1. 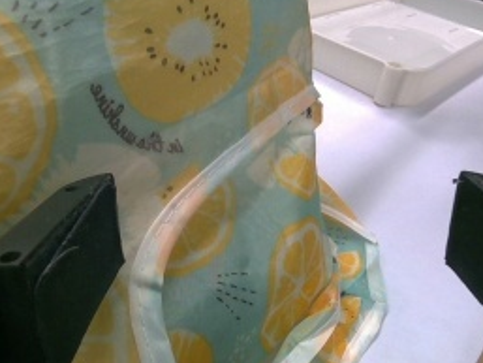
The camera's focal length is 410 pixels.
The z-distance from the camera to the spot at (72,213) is 70 mm.
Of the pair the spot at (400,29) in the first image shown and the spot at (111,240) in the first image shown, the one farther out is the spot at (400,29) in the first image shown.
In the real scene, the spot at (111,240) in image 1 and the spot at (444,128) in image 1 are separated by 332 mm, point to point.
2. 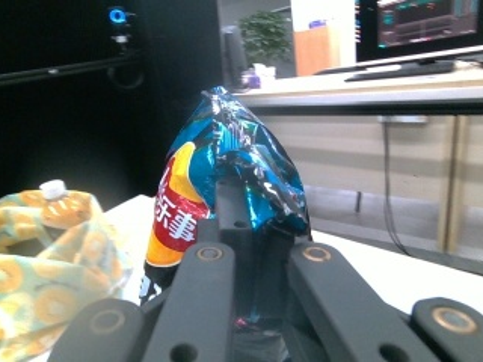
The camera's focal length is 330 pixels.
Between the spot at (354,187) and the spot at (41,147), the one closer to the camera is the spot at (41,147).
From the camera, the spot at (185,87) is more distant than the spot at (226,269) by 1519 mm.
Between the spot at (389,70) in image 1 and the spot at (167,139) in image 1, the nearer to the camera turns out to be the spot at (167,139) in image 1.
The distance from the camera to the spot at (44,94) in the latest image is 1368 mm.
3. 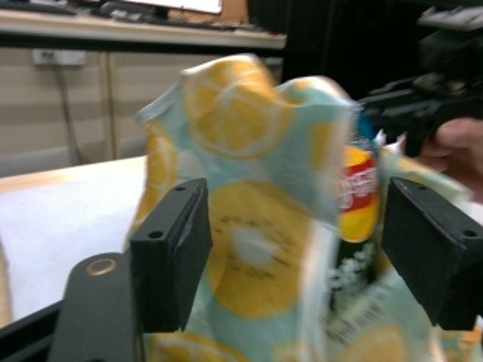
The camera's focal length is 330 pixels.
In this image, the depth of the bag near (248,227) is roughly 143 mm.
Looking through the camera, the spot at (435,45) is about 250 mm away.
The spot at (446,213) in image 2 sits 1418 mm from the camera.
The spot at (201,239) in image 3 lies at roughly 91 mm from the camera.
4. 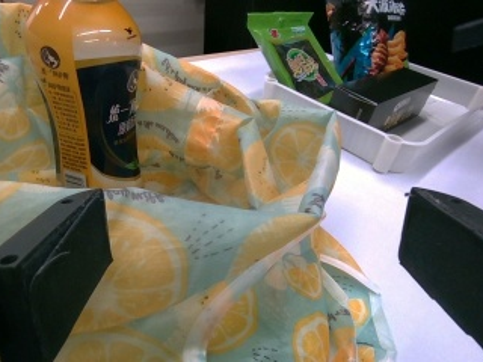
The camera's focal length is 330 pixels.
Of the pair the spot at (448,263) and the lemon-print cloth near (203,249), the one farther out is the lemon-print cloth near (203,249).
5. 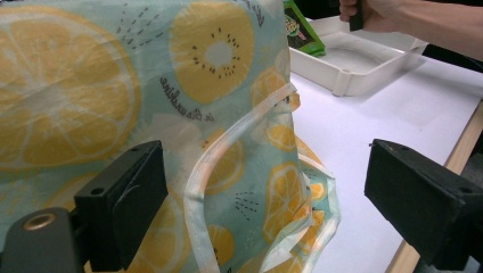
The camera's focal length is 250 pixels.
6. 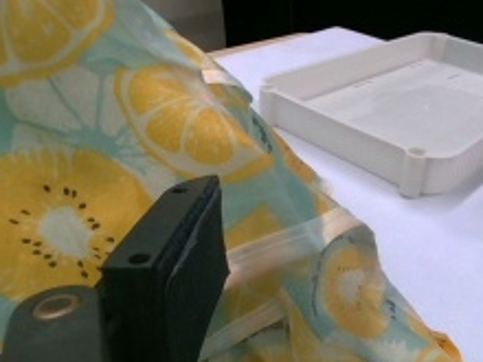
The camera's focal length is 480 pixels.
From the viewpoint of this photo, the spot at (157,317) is 67 mm away.
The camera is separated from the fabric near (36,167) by 131 mm.
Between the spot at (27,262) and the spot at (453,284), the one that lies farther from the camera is the spot at (453,284).
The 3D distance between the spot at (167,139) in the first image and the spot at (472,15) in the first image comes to 576 mm.
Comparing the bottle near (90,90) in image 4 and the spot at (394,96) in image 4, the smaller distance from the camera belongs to the bottle near (90,90) in image 4.
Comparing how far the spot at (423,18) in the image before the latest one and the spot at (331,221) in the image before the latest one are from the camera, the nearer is the spot at (331,221) in the image before the latest one.
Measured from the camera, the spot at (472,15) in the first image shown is 540 mm away.
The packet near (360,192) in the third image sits 166 mm from the camera.
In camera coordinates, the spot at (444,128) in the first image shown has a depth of 343 mm.
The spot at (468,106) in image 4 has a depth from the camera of 524 mm.
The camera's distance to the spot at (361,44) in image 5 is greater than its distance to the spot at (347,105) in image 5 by 204 mm.
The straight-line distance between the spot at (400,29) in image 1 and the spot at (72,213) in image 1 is 545 mm.
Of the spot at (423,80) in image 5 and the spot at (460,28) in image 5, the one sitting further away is the spot at (423,80) in image 5.
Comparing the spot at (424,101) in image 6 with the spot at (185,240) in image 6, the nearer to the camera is the spot at (185,240) in image 6.
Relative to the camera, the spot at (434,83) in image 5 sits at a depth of 425 mm.
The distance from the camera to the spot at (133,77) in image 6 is 138 mm.
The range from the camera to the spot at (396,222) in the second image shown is 1696 mm.
